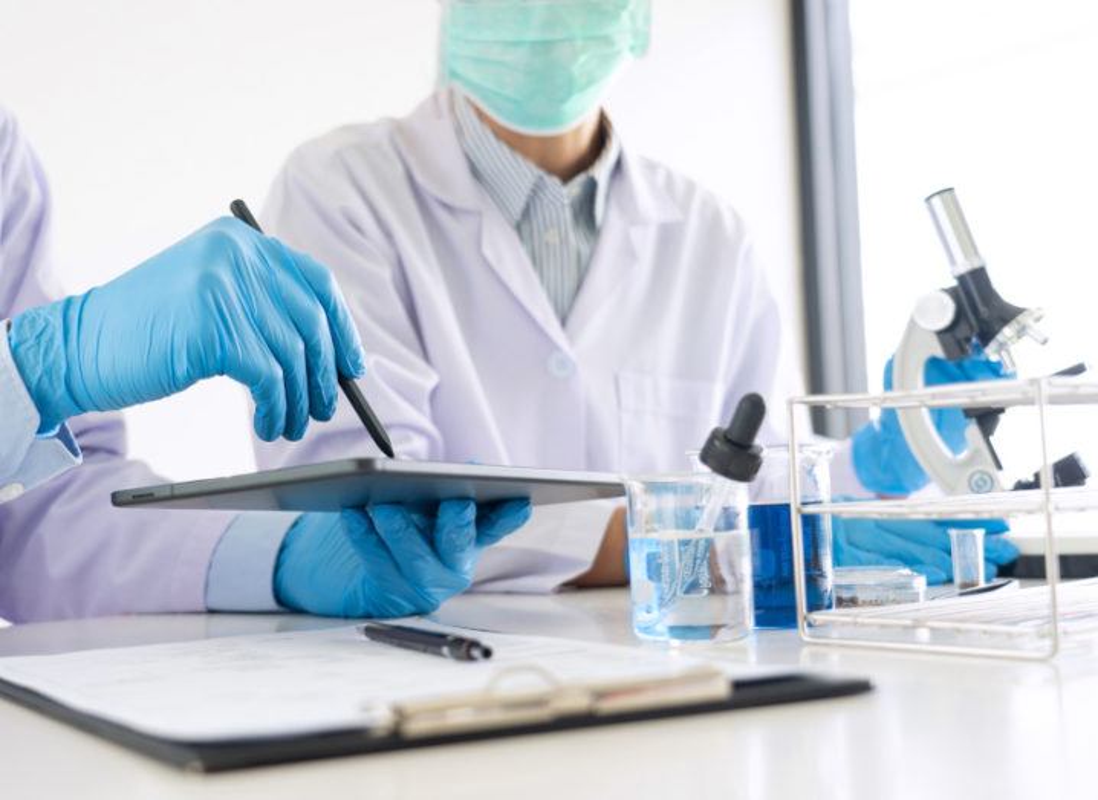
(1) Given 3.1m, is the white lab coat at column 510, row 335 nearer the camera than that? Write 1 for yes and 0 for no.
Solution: 1
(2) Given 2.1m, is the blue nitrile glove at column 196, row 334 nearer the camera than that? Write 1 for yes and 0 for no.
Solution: 1
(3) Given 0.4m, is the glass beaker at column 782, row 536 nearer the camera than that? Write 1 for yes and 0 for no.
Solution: 0
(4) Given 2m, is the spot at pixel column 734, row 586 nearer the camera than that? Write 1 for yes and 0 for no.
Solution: 1
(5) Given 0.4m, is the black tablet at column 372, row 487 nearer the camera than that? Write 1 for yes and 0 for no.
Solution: 0
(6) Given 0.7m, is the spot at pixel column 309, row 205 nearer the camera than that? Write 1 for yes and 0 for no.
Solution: 0
